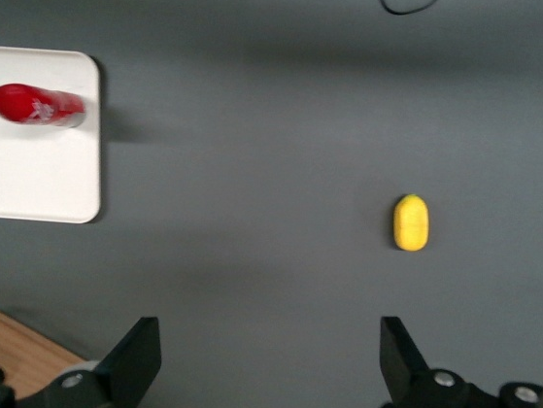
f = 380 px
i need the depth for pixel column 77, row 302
25.6 in
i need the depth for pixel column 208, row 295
24.9 in
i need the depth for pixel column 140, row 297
25.3 in
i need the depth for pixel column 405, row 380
4.0 in
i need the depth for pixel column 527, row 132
21.9 in
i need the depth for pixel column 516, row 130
21.9 in
